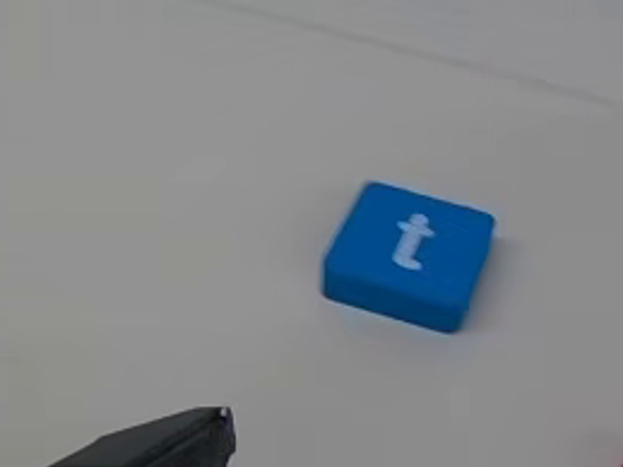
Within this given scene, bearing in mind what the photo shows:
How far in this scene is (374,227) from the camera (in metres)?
0.204

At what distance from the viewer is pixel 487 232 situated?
20.4 cm

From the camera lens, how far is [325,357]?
192 millimetres

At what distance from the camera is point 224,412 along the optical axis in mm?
104

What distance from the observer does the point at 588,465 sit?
175 millimetres

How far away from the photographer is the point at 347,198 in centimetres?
23.1
